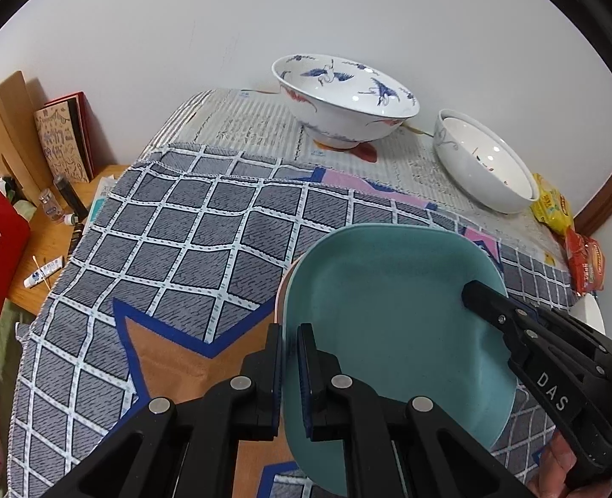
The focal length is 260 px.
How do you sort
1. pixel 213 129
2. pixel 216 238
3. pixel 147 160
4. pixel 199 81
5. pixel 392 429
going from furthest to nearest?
pixel 199 81, pixel 213 129, pixel 147 160, pixel 216 238, pixel 392 429

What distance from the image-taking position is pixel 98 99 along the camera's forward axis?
337mm

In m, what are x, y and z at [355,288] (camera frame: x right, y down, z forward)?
(0.029, 0.022, 0.148)

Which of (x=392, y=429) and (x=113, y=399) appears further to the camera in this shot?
(x=113, y=399)

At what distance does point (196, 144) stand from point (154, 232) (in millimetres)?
118

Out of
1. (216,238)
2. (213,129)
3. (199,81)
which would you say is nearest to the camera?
(216,238)

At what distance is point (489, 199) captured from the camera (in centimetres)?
27.6

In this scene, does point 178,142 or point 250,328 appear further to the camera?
point 178,142

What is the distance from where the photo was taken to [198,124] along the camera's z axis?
0.942 feet

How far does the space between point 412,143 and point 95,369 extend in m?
0.453

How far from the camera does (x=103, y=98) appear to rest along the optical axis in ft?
1.108

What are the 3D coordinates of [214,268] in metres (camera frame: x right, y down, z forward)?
(-0.063, 0.013, 0.173)

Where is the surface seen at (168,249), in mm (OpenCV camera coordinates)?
(-106, -1, 183)

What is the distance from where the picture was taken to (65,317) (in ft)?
0.402

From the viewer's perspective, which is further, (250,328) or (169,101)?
(169,101)

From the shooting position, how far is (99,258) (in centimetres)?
16.6

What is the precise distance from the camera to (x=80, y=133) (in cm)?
35.4

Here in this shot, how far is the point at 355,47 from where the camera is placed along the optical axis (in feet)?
0.979

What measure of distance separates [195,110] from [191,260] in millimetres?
251

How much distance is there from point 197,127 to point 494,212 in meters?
0.422

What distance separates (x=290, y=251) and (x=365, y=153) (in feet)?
0.620

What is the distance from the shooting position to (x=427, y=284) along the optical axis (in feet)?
0.511

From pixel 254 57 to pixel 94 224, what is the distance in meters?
0.324
